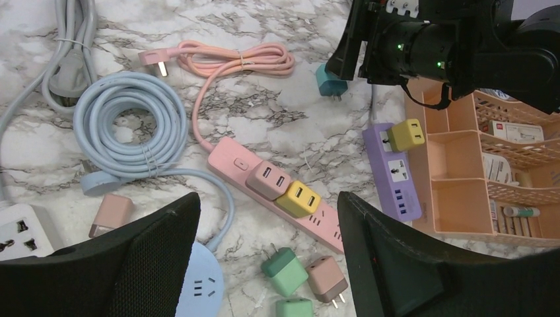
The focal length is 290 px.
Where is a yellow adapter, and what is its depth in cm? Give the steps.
Location: (299, 199)
Endpoints: (286, 191), (313, 212)
Apparent size = √((313 - 286)² + (212 - 191)²) = 34 px
Real size ≈ 4.0 cm
Distance from the camera = focal length · real size / apparent size = 290 · 4.0 / 34 = 34.1 cm
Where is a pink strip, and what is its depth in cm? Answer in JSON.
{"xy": [230, 155], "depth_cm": 35.4}
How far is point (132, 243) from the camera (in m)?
0.081
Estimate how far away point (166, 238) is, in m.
0.103
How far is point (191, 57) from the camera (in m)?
0.393
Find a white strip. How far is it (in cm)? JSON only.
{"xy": [20, 231], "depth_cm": 26.0}
